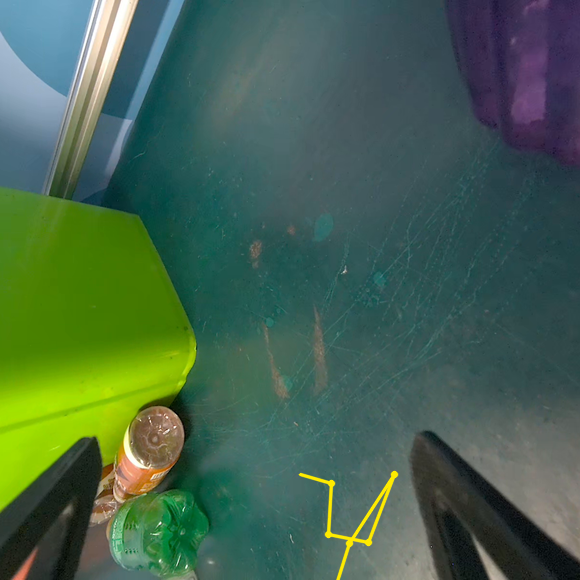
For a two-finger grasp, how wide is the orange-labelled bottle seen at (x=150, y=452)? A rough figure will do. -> About 5 centimetres.
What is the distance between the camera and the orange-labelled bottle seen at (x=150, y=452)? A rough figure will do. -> Estimated at 31 centimetres.
